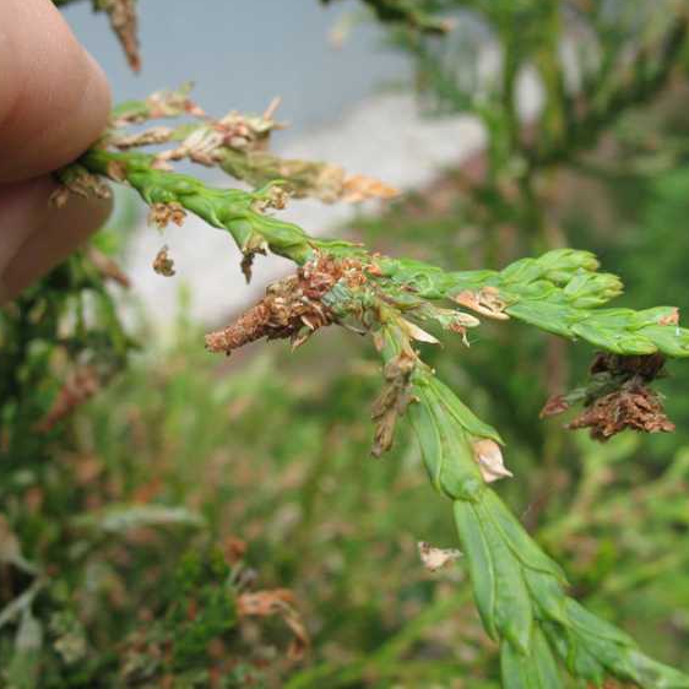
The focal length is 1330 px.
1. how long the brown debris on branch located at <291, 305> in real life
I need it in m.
around 0.015 meters
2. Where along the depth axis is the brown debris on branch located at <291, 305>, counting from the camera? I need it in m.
around 0.111 meters
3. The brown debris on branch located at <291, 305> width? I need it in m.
around 0.005 meters
